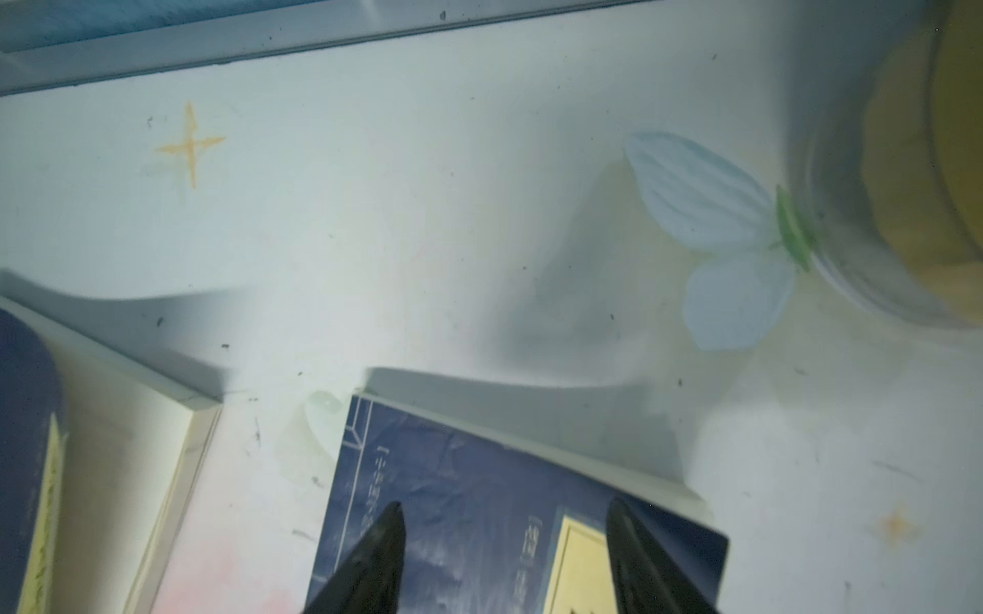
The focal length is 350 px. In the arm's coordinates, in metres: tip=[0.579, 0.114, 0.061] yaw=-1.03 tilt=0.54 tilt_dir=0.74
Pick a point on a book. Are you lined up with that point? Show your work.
Book: at (141, 423)
Spot straight below the gripper: (501, 470)
Gap right in the picture ≈ -0.144 m
Gap up in the picture ≈ 0.011 m
Picture right, in the arm's axes = (cos(yaw), sin(yaw)) = (cos(-1.03), sin(-1.03)) = (0.515, -0.857)
Picture up, in the arm's axes = (-sin(yaw), cos(yaw)) = (0.857, 0.515)
Move = gap right × picture right + gap up × picture up = -0.144 × (0.515, -0.857) + 0.011 × (0.857, 0.515) = (-0.065, 0.129) m
Target = tip + move = (0.579, 0.114) + (-0.065, 0.129) = (0.514, 0.243) m
Distance to move = √((-0.065)² + 0.129²) = 0.144 m
Lined up (within 0.02 m)? 0.144 ≥ 0.02, so no
